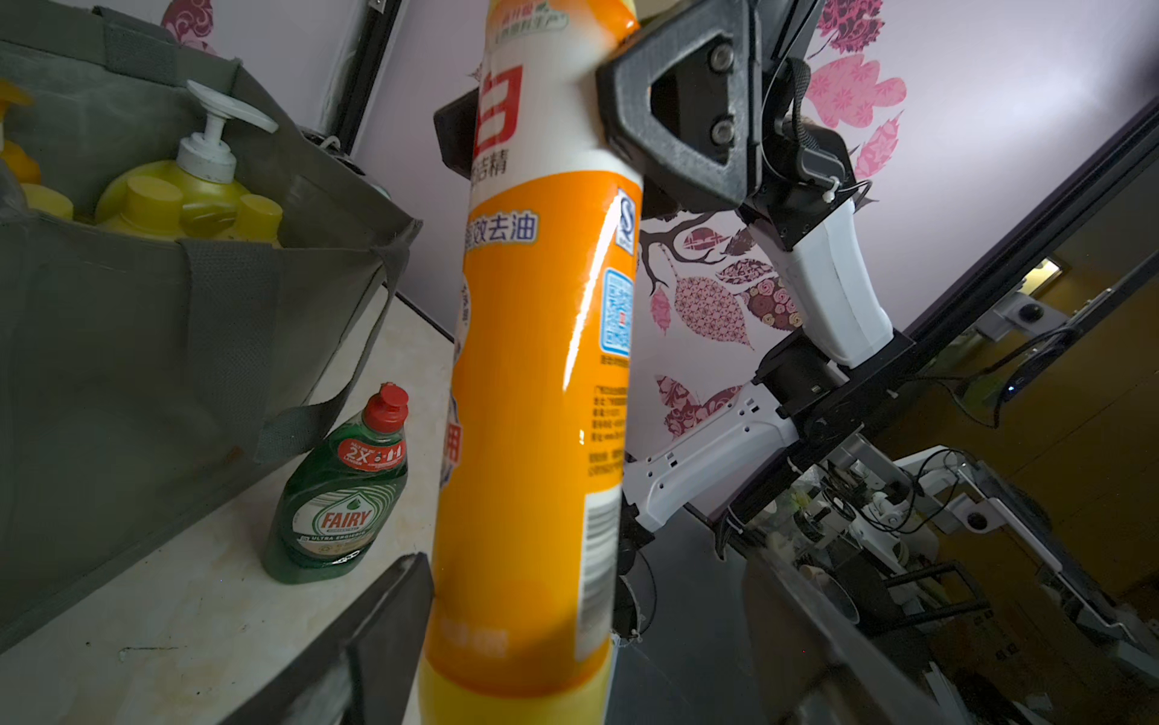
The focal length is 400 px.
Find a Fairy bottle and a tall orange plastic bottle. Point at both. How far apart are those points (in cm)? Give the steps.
Fairy bottle: at (343, 502), depth ≈ 32.9 cm
Tall orange plastic bottle: at (540, 409), depth ≈ 9.3 cm
Offset across the image ≈ 21.4 cm
Depth offset = 32.9 − 9.3 = 23.6 cm
Straight-line distance = √(offset across the image² + depth offset²) = √(21.4² + 23.6²) = 31.9 cm
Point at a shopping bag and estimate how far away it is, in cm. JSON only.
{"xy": [126, 352], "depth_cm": 20.5}
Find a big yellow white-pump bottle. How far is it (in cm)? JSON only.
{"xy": [206, 164], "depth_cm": 33.5}
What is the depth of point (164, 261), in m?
0.18
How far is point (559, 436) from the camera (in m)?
0.09
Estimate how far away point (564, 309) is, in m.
0.10
